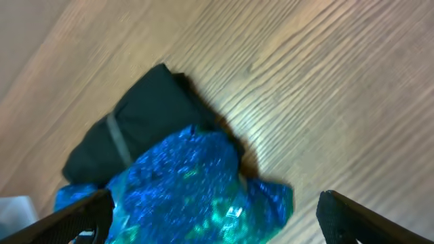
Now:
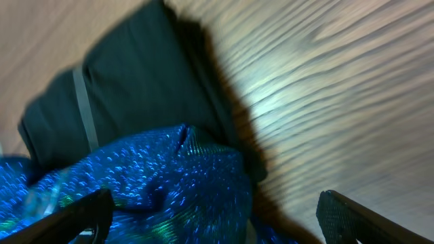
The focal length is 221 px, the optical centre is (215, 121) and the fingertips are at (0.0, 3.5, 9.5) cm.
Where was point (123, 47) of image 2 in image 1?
[142, 96]
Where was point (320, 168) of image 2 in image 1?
[273, 138]
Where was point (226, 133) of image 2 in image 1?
[215, 128]
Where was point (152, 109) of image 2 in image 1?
[168, 125]
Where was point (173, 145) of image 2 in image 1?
[185, 139]
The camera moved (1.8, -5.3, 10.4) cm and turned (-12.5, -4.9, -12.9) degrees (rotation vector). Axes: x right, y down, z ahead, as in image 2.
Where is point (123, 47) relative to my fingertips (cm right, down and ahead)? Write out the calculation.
In image 1: (142, 96)
Lens distortion: small
With the camera's turn undone = (142, 96) rotated by (12.5, 4.9, 12.9) degrees = (172, 32)
Disparity in x = 172 - 123 = 49 px
Pixels from centre = 172 - 215 = -43 px
Depth = (focal length * move right - pixels from centre * move ahead) / disparity = (221 * 1.8 - (-43) * 10.4) / 49 = (397.8 - (-447.2)) / 49 = 845 / 49 = 17.2 cm
Right of the camera = (x - centre x) * depth / focal length = (123 - 215) * 17.2 / 221 = -7.2 cm
Down from the camera = (y - centre y) * depth / focal length = (47 - 121) * 17.2 / 221 = -5.8 cm
Offset = (right, down, depth) - fingertips = (-7.2, -5.8, 17.2) - (0.0, 3.5, 9.5) = (-7.2, -9.3, 7.7) cm
Between the fingers? no
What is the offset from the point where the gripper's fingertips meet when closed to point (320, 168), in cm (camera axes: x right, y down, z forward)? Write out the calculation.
In image 1: (273, 138)
Lens distortion: small
With the camera's turn undone = (273, 138) rotated by (12.5, 4.9, 12.9) degrees = (294, 105)
Disparity in y = 105 - 168 = -63 px
Pixels from centre = 105 - 121 = -16 px
Depth = (focal length * move down - pixels from centre * move ahead) / disparity = (221 * (-5.3) - (-16) * 10.4) / (-63) = (-1171.3 - (-166.4)) / (-63) = -1004.9 / (-63) = 16.0 cm
Right of the camera = (x - centre x) * depth / focal length = (320 - 215) * 16.0 / 221 = 7.6 cm
Down from the camera = (y - centre y) * depth / focal length = (168 - 121) * 16.0 / 221 = 3.4 cm
Offset = (right, down, depth) - fingertips = (7.6, 3.4, 16.0) - (0.0, 3.5, 9.5) = (7.6, -0.1, 6.5) cm
Between the fingers? no
